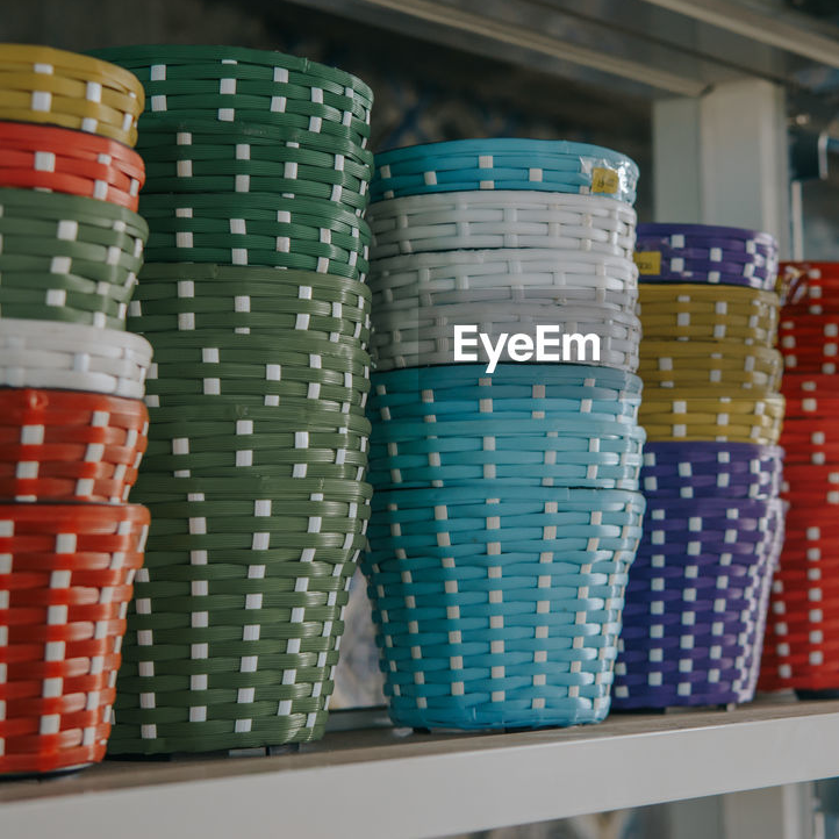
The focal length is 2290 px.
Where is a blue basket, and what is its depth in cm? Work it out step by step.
Pixel: (499, 601)
Endpoints: (380, 643), (632, 557)
Apparent span = √((632 − 380)² + (643 − 557)²) = 266 px
Actual span ≈ 16.4 cm
Depth = focal length × actual span / apparent span = 2290 × 16.4 / 266 = 141.2 cm
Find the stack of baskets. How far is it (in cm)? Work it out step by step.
Pixel: (249, 398)
Endpoints: (231, 748), (260, 52)
Apparent span = √((260 − 231)² + (748 − 52)²) = 697 px
Actual span ≈ 39.5 cm
Depth = focal length × actual span / apparent span = 2290 × 39.5 / 697 = 129.8 cm
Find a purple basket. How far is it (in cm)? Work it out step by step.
Pixel: (698, 602)
Endpoints: (662, 707), (732, 499)
Apparent span = √((732 − 662)² + (707 − 499)²) = 219 px
Actual span ≈ 14.7 cm
Depth = focal length × actual span / apparent span = 2290 × 14.7 / 219 = 153.7 cm
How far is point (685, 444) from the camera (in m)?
1.54
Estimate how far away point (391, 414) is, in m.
1.42
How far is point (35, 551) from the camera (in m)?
1.16
